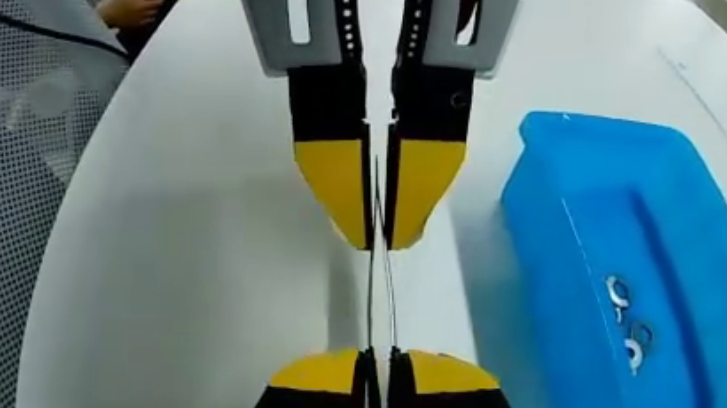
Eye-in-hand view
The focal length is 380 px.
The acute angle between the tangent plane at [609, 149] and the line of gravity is 3°.
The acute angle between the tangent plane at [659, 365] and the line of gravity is 90°.
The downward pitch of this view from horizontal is 55°.
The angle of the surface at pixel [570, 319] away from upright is 2°.
